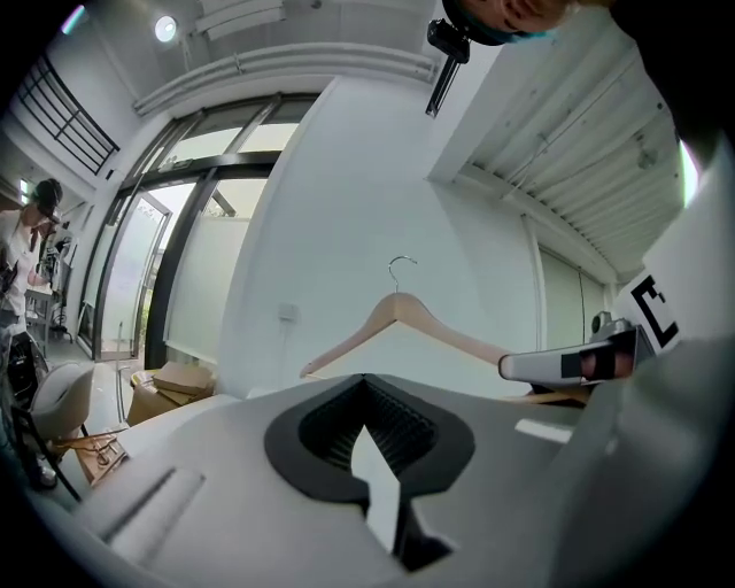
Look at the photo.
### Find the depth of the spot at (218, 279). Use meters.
1.24 meters.

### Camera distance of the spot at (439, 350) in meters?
0.96 meters.

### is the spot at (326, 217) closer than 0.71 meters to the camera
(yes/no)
No.

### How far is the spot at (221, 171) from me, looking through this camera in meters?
1.40 meters.

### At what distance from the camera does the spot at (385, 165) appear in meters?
1.22 meters.

